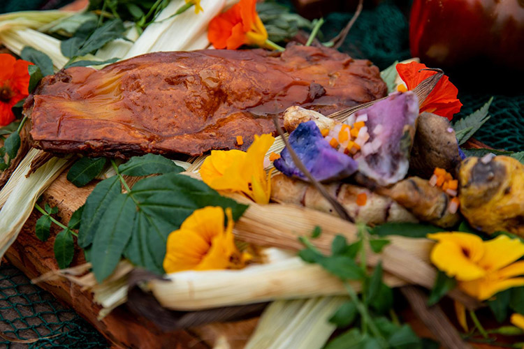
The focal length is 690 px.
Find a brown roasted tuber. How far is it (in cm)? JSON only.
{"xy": [344, 196], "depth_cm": 34.8}
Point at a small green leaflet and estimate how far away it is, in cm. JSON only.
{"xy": [405, 229], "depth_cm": 33.5}
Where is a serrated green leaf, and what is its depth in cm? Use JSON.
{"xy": [112, 236], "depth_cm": 34.0}
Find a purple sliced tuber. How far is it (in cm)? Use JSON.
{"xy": [388, 138], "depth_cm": 34.4}
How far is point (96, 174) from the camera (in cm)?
40.2
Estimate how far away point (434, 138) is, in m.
0.357
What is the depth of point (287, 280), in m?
0.311
